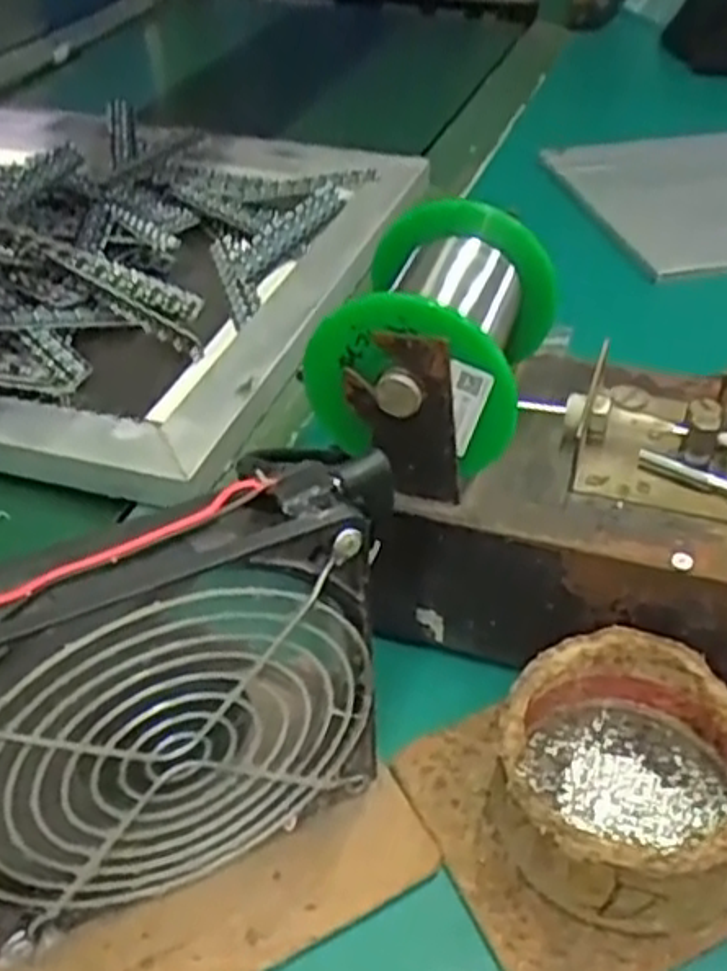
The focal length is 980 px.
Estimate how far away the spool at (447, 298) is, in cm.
33.4
